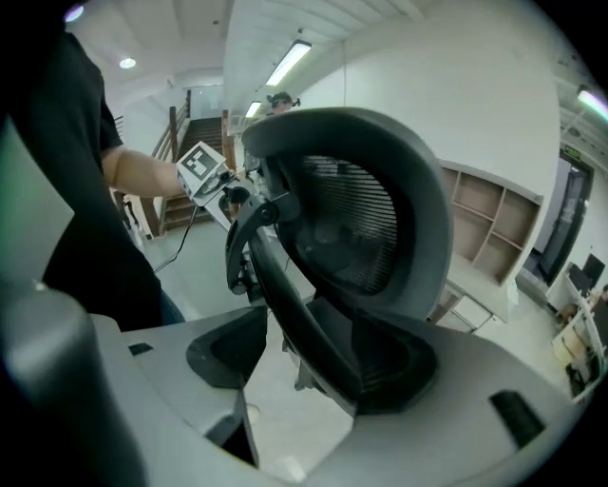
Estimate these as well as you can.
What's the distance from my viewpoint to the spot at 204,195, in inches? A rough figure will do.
10 in.
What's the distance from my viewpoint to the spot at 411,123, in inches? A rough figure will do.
33 in.
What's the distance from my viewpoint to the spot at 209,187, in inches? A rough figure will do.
10 in.
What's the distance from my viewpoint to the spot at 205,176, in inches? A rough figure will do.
10 in.
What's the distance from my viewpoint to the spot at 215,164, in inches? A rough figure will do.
10 in.
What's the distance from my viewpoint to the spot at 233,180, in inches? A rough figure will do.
11 in.
